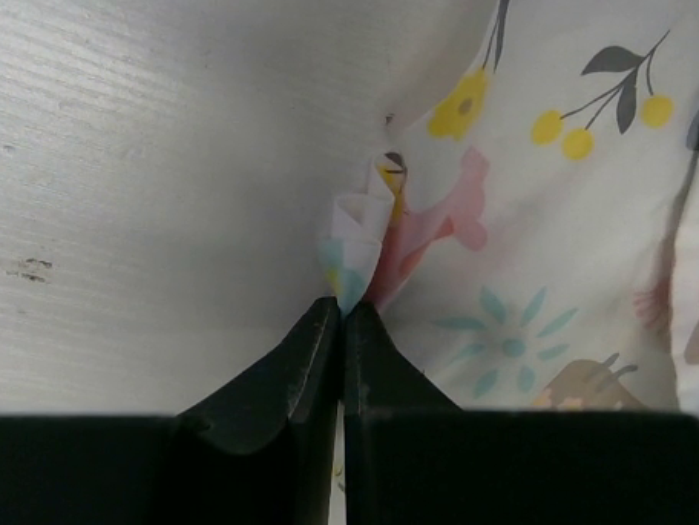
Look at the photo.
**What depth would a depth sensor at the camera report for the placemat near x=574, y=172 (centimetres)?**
13.8

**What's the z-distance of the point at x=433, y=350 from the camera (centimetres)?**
15.7

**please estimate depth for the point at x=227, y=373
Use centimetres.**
15.2

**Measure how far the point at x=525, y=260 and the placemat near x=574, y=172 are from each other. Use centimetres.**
2.4

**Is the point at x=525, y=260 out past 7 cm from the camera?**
Yes

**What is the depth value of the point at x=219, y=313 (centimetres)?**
14.3

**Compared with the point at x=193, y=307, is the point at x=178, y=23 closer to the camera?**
Yes

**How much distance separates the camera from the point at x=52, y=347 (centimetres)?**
14.1

